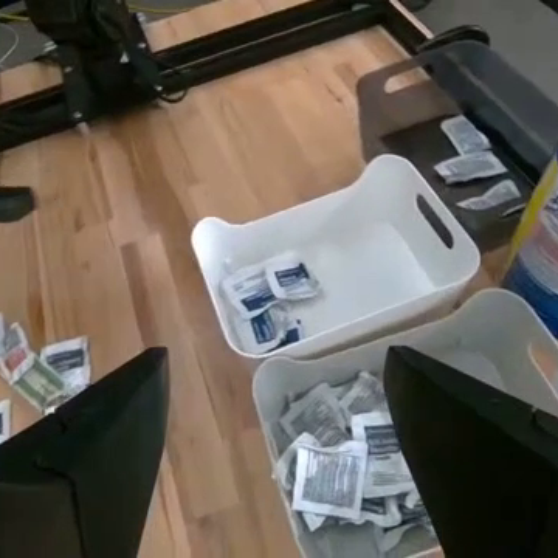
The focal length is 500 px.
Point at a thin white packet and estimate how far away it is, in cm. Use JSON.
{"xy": [329, 485], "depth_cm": 32.7}
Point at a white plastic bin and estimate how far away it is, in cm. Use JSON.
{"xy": [377, 237], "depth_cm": 47.2}
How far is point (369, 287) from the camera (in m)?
0.45
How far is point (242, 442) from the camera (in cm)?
39.4
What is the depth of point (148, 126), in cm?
62.4
